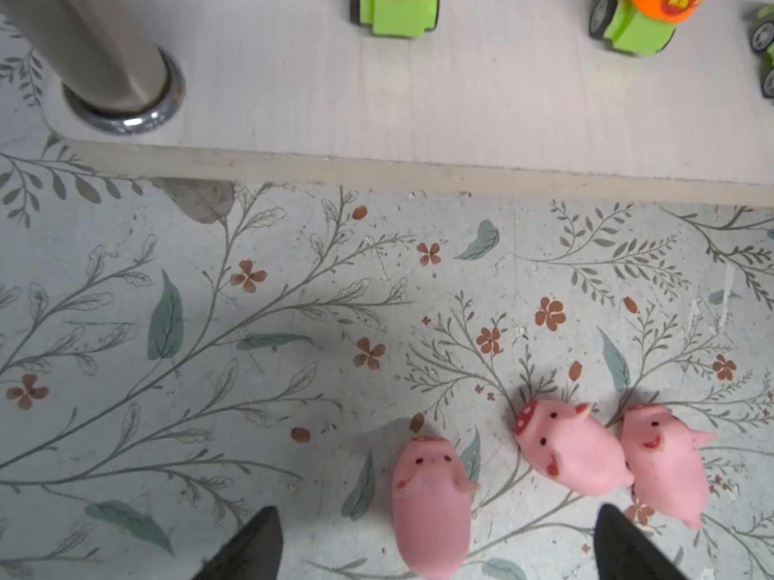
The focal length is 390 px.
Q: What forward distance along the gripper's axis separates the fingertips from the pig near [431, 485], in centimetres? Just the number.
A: 4.0
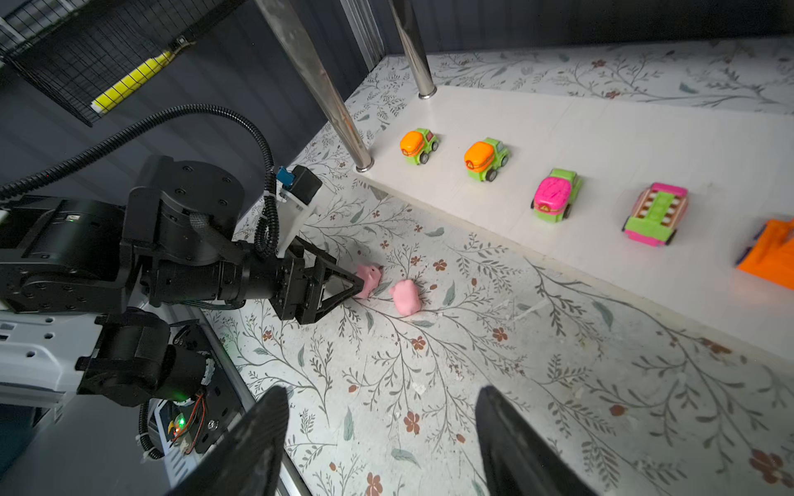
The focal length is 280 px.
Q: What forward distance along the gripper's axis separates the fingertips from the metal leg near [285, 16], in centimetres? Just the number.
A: 27.5
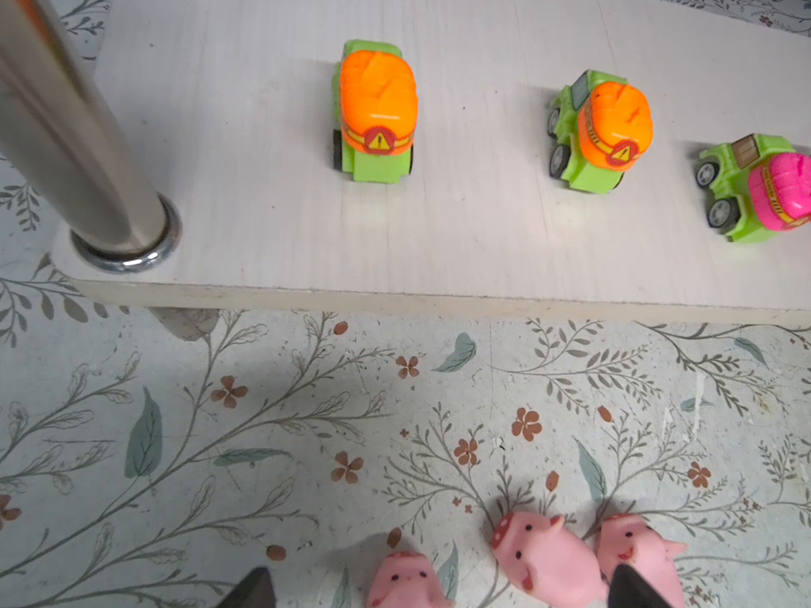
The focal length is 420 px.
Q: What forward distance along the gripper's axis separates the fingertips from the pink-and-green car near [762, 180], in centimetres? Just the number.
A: 13.0
